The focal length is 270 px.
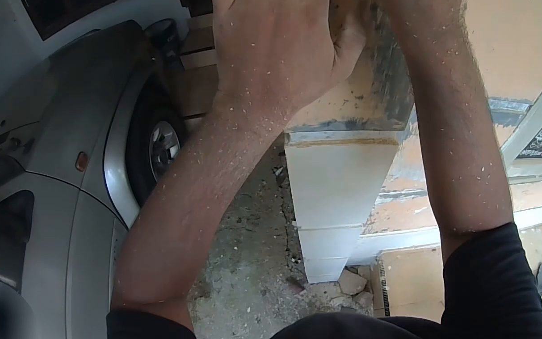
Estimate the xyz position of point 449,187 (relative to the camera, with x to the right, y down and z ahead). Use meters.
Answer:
(0.165, 0.014, 0.216)

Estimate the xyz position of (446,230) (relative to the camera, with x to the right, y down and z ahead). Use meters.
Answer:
(0.199, 0.067, 0.261)

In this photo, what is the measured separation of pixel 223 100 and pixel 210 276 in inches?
59.92

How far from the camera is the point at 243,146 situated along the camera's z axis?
205mm

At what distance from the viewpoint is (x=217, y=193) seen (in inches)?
8.60

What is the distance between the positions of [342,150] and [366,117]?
6.8 centimetres

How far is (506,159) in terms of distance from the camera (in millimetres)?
503

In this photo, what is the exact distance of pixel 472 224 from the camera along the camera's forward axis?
21.6 centimetres

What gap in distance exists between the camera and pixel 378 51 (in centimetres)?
23.2

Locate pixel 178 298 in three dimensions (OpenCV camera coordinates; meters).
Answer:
(-0.106, 0.137, 0.264)

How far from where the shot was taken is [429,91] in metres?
0.159

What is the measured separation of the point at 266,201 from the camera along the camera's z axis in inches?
66.20

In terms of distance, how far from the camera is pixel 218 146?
204 mm

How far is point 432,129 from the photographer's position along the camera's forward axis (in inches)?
7.54
